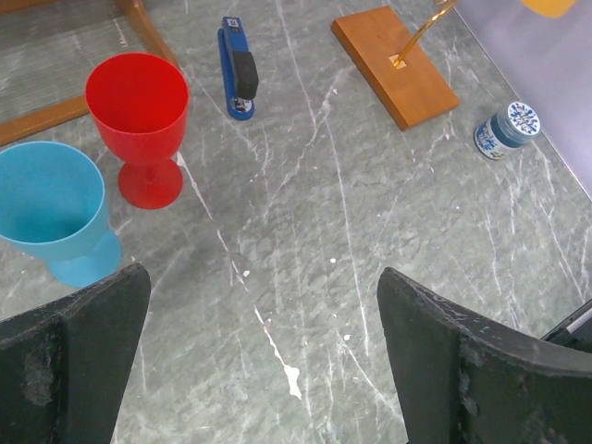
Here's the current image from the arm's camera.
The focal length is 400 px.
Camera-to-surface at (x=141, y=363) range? 0.403m.
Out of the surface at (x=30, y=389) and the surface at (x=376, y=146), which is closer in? The surface at (x=30, y=389).
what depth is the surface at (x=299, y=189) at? 0.531m.
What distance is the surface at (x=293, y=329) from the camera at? 0.463m.
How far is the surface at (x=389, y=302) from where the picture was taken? 0.134m.
